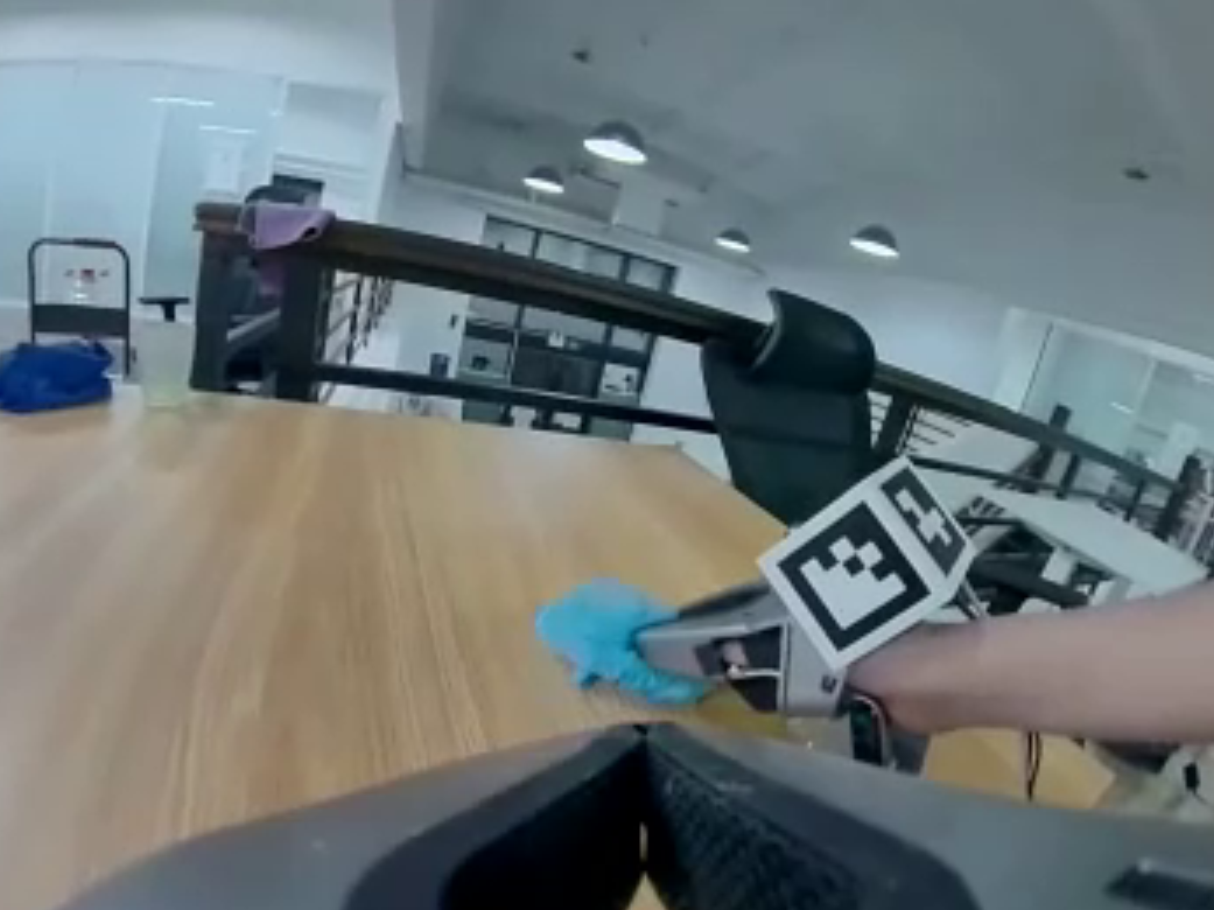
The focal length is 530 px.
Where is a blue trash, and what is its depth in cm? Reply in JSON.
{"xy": [600, 631], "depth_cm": 34.3}
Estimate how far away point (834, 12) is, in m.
2.93
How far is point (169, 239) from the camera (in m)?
3.69
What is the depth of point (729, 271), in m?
6.83
